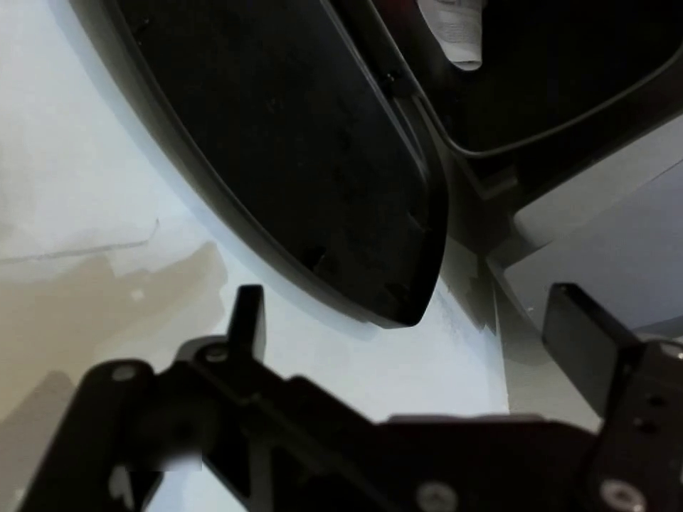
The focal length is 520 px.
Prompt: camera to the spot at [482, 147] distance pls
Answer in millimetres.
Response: 574 millimeters

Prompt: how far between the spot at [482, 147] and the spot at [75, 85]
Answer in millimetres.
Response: 428 millimeters

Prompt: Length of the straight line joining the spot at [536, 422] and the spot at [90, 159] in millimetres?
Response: 234 millimeters

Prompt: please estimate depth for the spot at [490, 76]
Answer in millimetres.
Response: 722 millimeters

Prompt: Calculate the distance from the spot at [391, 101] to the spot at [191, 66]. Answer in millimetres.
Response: 271 millimeters

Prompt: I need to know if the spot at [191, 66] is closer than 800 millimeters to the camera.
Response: yep

